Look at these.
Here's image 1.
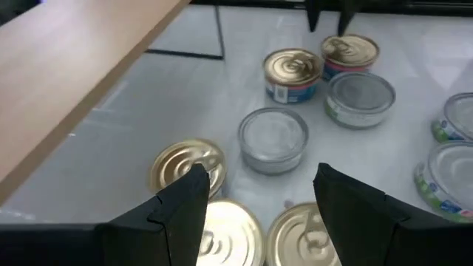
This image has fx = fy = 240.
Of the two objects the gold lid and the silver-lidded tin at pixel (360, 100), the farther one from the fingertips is the silver-lidded tin.
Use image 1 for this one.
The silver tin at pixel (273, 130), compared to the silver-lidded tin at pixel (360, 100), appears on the left side in the image.
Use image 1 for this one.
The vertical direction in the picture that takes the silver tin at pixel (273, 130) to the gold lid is down.
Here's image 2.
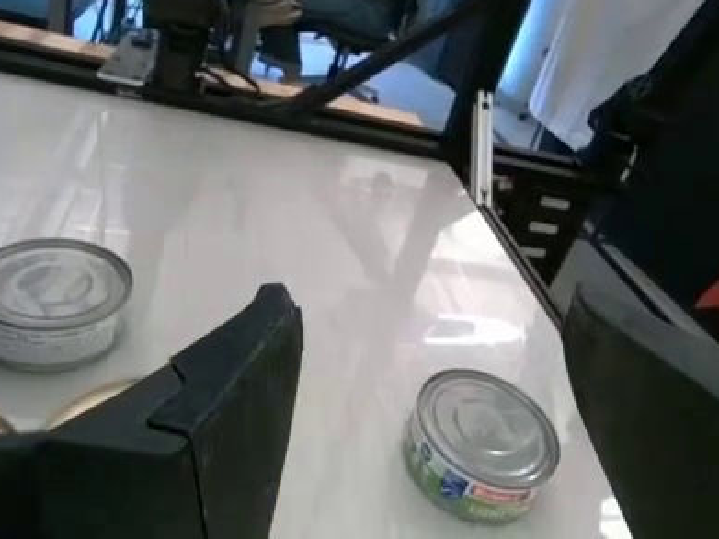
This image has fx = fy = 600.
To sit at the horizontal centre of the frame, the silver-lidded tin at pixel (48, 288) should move right.
